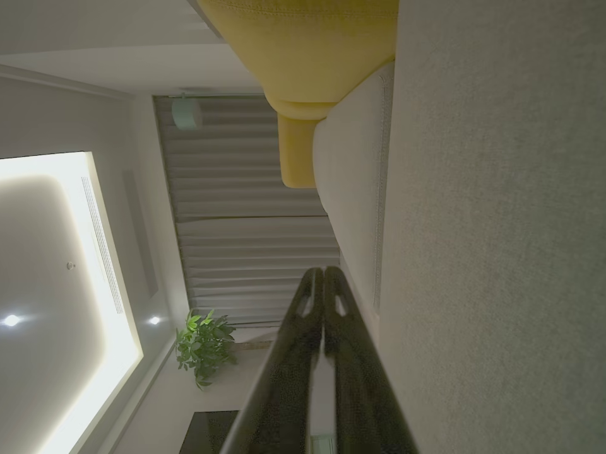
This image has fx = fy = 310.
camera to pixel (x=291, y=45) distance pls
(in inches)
I'd say 23.5 in.
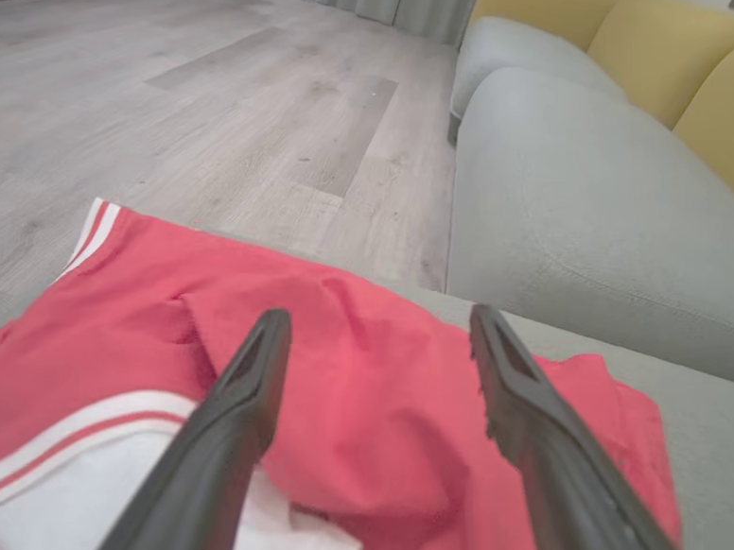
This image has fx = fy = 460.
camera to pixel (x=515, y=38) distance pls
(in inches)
I'd say 73.7 in.
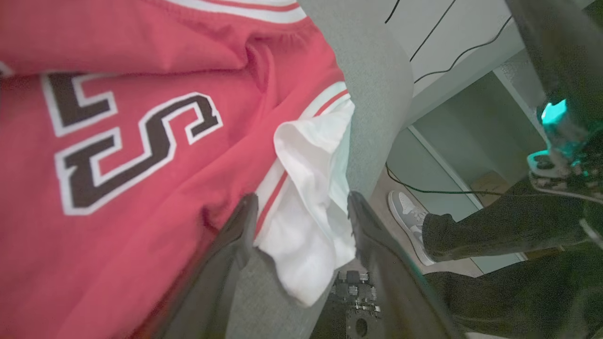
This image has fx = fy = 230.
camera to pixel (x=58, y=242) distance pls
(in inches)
I'd say 2.9 in.
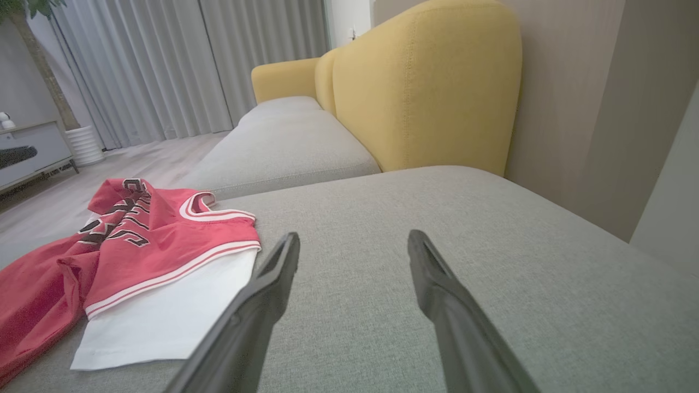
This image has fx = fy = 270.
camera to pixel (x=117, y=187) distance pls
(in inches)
I'd say 14.6 in.
